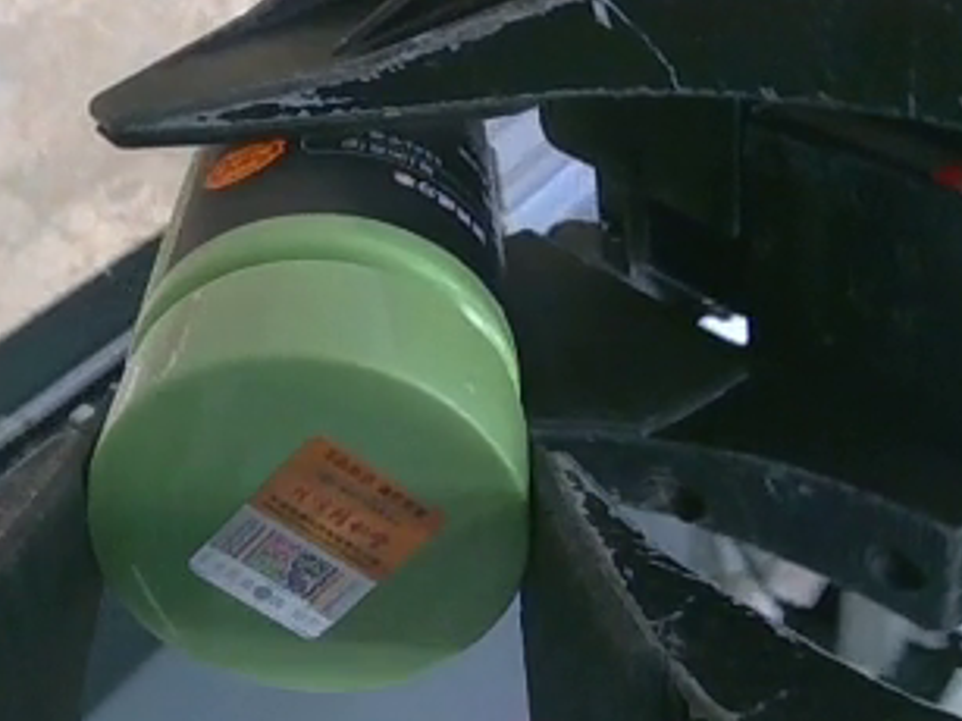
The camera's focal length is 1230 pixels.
Q1. What's the bottle at (x=311, y=459)'s width? Report lengths in centimeters.
A1. about 4.5 cm

Q2. Depth estimate for the bottle at (x=311, y=459), please. Report lengths in centimeters.
A2. about 12.9 cm

Q3. What's the end-to-end length of the bottle at (x=311, y=459)? Report lengths in centimeters.
A3. about 6.9 cm

